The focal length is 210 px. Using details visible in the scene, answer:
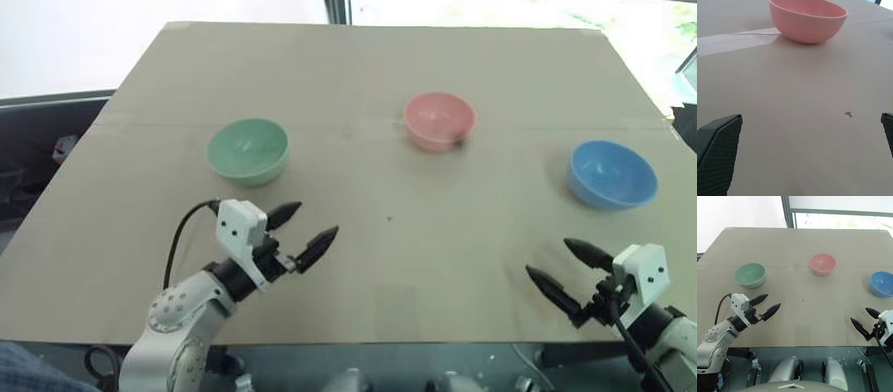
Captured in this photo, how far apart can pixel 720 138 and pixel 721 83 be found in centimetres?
17.4

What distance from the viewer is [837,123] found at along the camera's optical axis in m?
0.208

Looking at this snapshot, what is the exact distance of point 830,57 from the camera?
1.102ft

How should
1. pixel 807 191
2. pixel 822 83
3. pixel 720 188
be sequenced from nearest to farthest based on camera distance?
pixel 720 188, pixel 807 191, pixel 822 83

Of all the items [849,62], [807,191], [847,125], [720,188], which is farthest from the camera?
[849,62]

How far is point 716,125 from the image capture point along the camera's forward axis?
8.3 centimetres

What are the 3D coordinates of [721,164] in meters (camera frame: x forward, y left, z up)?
(0.075, 0.027, -0.025)

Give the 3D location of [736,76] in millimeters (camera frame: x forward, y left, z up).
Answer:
(252, 71, 26)

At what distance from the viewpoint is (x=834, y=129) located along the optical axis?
0.658 ft

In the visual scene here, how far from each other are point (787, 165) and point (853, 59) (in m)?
0.243

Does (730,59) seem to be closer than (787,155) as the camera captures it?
No

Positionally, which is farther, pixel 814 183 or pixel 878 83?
pixel 878 83

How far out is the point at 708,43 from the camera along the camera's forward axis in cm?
31.7

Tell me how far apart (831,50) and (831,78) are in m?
0.096

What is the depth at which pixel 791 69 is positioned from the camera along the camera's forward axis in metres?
0.285

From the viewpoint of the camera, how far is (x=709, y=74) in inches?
9.80

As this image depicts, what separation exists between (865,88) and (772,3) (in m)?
0.190

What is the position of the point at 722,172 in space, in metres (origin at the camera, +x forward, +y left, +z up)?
(0.076, 0.027, -0.028)

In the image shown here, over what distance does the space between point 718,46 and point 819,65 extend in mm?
155

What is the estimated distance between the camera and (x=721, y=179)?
74mm

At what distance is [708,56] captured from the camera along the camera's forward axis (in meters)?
0.283

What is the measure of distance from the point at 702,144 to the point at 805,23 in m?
0.277

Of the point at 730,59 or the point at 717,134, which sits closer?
the point at 717,134
